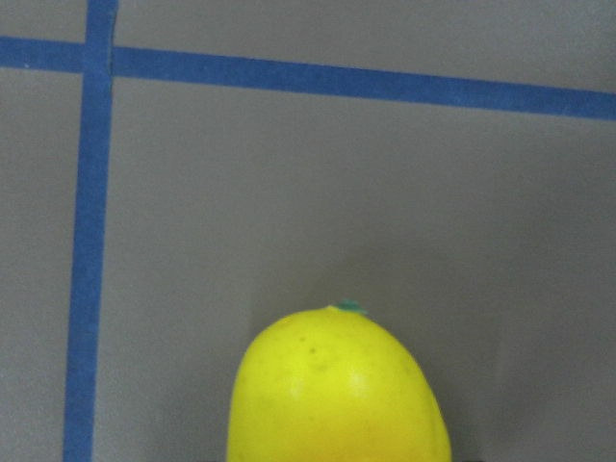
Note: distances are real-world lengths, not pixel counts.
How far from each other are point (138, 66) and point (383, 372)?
124 millimetres

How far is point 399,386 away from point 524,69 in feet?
0.381

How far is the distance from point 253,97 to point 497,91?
0.084 m

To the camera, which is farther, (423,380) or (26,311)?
(26,311)

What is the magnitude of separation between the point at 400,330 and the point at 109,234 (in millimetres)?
106

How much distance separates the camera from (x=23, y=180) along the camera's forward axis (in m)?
0.149

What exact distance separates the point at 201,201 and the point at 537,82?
124mm

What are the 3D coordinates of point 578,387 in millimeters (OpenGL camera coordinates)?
(99, -56, -162)

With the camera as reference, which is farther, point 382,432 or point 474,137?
point 474,137

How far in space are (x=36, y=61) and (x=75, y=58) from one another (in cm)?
1.3

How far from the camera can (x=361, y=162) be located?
154 mm

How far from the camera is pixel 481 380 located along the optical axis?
0.161m

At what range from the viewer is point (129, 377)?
154mm

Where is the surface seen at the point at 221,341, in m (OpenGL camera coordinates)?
(-0.030, -0.038, -0.155)

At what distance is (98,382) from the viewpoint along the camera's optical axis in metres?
0.154

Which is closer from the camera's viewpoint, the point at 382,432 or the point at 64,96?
the point at 382,432

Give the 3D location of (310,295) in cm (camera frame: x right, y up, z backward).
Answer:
(0.1, -2.2, -15.6)

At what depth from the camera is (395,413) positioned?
0.375 ft

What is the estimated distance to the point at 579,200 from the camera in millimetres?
159

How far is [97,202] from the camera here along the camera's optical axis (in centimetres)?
15.1

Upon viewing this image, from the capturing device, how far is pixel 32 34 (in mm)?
147
